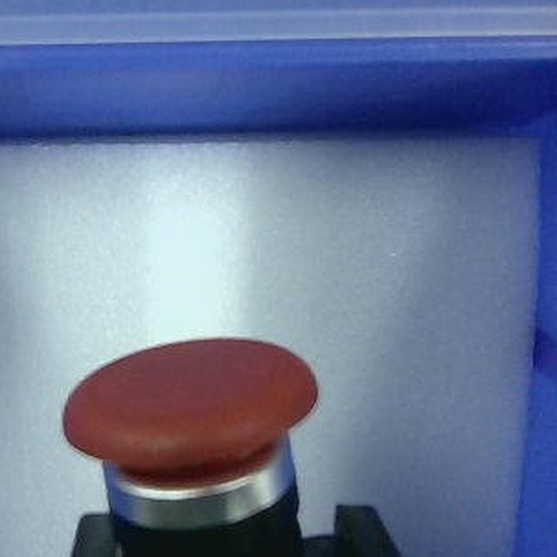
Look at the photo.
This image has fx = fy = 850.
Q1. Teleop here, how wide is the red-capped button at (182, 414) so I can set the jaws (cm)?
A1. Roughly 4.1 centimetres.

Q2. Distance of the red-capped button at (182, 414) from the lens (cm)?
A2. Roughly 13.0 centimetres.

